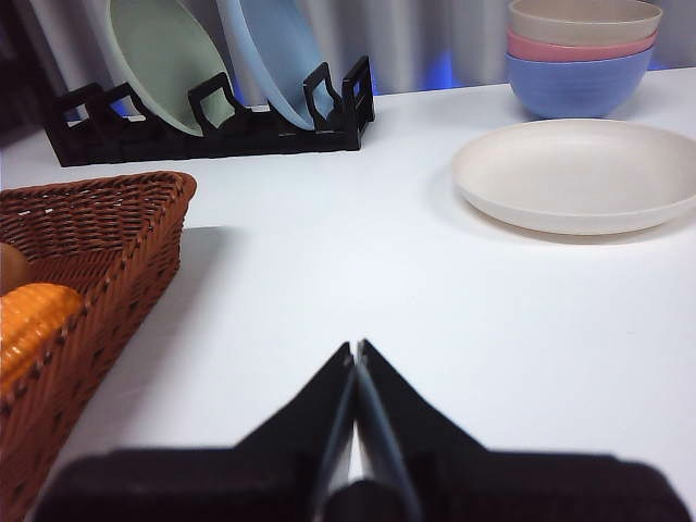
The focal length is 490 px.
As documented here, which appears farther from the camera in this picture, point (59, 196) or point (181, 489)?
point (59, 196)

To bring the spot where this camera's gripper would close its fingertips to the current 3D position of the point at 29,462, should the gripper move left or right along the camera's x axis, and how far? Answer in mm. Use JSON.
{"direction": "left", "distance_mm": 145}

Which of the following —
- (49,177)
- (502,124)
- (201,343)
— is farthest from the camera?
(49,177)

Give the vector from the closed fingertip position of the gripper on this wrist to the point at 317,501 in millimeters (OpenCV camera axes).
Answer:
(-7, 8, -47)

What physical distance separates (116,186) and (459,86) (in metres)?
0.526

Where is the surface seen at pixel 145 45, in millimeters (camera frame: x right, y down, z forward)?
(-248, -252, 579)

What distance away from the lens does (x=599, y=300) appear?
0.294 meters

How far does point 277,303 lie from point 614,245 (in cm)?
23.5

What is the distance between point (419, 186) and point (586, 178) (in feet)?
0.468

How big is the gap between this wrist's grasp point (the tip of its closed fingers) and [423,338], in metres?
0.169

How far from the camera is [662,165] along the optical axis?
1.317 feet

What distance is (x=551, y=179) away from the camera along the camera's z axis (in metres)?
0.423

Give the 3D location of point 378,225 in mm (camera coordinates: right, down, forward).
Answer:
(19, -28, 408)

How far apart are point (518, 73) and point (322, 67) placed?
0.756ft

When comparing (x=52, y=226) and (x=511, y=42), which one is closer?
(x=52, y=226)

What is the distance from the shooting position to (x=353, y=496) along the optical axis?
0.357 ft

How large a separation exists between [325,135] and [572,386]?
40.7 centimetres

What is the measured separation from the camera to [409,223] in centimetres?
40.5

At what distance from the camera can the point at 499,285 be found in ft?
1.047

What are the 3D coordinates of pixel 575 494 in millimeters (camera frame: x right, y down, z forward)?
(23, 25, 53)

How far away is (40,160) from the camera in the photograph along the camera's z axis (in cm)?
68.4

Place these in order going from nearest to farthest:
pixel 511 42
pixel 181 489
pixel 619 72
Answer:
pixel 181 489 → pixel 619 72 → pixel 511 42

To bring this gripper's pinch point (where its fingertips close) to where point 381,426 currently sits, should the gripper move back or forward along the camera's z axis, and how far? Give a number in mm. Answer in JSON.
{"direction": "back", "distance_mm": 32}

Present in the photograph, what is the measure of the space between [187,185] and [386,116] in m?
0.363

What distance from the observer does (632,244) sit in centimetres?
33.9

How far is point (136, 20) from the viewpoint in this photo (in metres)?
0.571

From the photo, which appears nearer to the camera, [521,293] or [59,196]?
[521,293]
